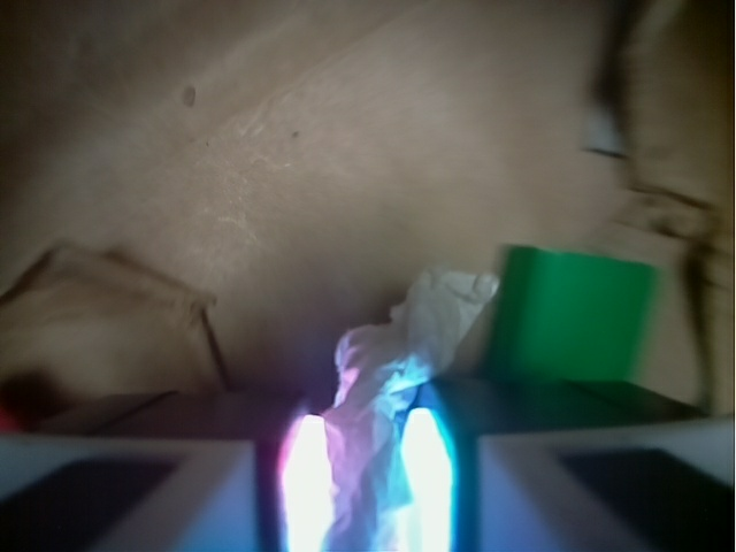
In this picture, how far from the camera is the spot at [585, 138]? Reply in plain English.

I'd say 0.100 meters.

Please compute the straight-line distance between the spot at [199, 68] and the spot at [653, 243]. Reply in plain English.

Looks like 0.134 meters.

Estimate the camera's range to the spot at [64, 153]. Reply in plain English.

It's 0.091 meters away.

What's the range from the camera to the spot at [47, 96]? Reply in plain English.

Somewhere near 0.089 meters.

